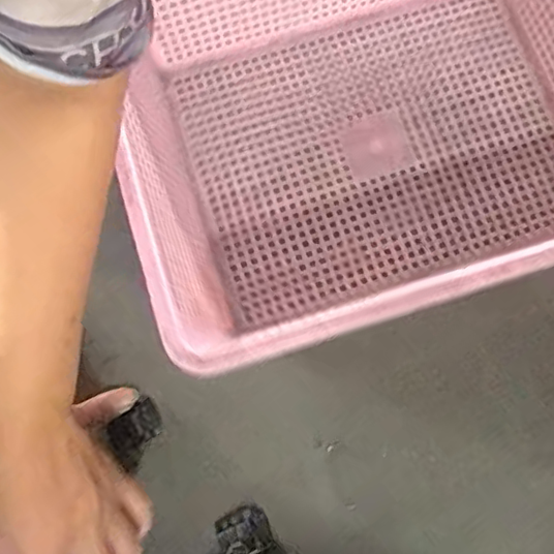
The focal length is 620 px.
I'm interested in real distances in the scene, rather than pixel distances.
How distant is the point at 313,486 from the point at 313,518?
0.074 feet

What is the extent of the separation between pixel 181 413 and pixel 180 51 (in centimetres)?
30.2

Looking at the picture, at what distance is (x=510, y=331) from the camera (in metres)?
0.49

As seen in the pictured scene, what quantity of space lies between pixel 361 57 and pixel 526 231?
20.9cm

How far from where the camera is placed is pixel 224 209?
514 mm

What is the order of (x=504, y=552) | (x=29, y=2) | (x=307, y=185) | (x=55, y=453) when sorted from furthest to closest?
(x=307, y=185) > (x=504, y=552) > (x=55, y=453) > (x=29, y=2)

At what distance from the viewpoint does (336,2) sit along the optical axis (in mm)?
526

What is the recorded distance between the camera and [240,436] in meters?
0.48

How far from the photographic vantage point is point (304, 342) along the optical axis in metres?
0.37

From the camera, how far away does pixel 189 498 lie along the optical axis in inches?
18.56

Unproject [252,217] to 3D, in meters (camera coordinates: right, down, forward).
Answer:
(-0.020, -0.049, 0.510)

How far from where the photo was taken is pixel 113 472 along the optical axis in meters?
0.40

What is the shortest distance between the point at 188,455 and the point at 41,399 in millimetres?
144

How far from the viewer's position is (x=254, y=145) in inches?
20.62

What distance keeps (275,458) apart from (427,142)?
288mm

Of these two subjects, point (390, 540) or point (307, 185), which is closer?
point (390, 540)

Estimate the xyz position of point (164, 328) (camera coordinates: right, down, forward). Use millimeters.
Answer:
(-65, 30, 366)

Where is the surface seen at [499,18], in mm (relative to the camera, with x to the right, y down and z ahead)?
(200, -232, 538)

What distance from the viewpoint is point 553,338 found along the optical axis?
1.578 ft

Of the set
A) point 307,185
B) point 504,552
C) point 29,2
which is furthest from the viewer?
point 307,185

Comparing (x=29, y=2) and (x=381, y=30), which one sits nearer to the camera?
(x=29, y=2)

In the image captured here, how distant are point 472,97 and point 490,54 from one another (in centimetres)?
4.6
